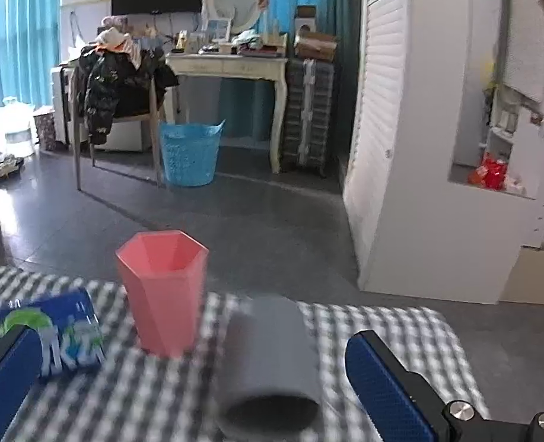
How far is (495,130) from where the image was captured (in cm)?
248.5

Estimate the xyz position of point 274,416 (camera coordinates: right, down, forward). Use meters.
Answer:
(0.008, 0.147, 0.250)

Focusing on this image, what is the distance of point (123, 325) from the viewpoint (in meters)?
0.318

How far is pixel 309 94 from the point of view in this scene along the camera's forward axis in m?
2.069

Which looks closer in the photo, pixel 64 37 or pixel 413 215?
pixel 413 215

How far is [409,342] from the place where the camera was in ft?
1.120

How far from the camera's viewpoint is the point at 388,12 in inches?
45.44

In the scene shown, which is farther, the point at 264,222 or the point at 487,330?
the point at 264,222

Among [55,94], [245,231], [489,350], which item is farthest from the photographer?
[55,94]

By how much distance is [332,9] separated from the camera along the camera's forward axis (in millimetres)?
2183

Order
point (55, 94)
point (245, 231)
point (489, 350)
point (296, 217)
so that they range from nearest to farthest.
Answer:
point (489, 350) < point (245, 231) < point (296, 217) < point (55, 94)

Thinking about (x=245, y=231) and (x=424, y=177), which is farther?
(x=245, y=231)

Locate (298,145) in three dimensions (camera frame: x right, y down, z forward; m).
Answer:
(0.173, -0.464, 2.232)

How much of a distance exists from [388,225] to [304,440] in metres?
0.986

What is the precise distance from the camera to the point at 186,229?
5.116ft

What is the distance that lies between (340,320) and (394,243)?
0.883 m

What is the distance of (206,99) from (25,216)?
1.521 m

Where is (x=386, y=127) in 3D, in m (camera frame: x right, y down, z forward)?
(0.392, -0.305, 1.161)

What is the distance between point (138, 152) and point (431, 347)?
242.4 cm

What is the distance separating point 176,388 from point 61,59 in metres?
3.175

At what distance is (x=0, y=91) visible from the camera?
2.677 metres

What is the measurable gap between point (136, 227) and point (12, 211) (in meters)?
0.714

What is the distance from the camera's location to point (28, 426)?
19.8 cm
